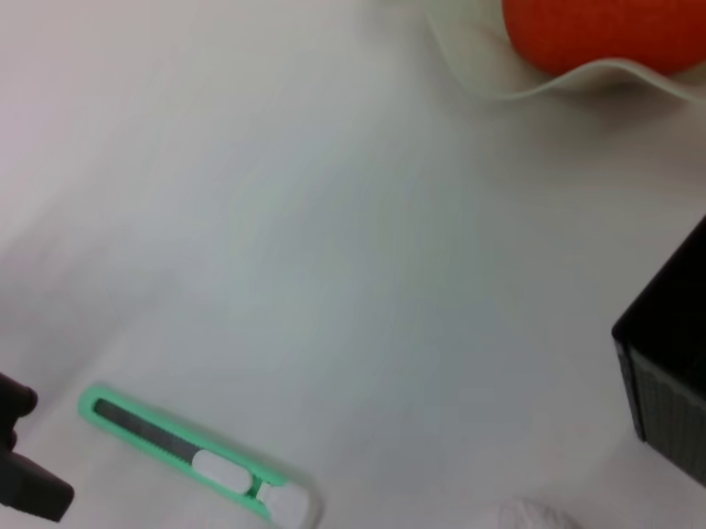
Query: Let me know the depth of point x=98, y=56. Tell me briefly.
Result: Roughly 0.407 m.
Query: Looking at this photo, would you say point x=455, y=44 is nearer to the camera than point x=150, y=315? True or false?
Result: True
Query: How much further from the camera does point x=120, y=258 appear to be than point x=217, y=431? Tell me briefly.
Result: Something like 0.061 m.
